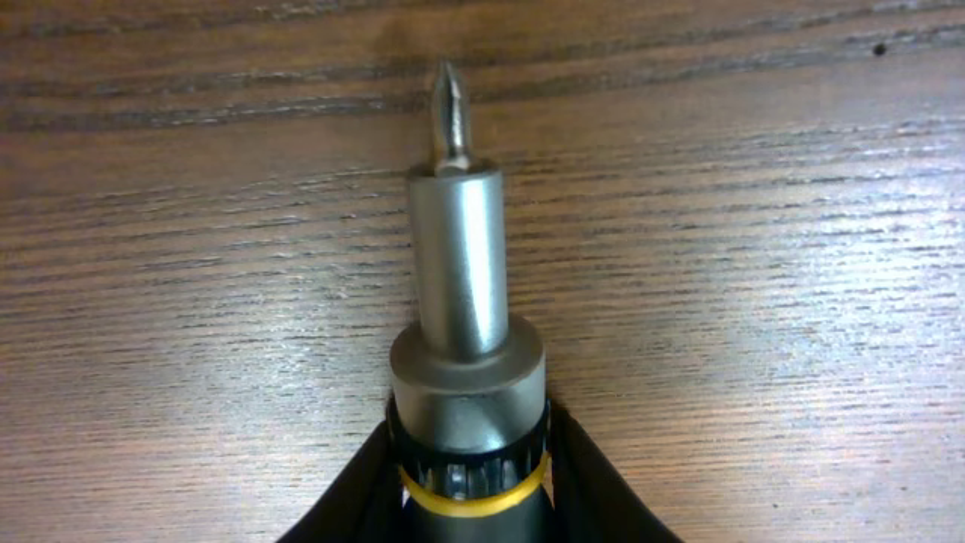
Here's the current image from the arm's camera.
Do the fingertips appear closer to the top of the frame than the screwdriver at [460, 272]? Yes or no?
no

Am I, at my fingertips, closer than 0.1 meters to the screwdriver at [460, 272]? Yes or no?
yes

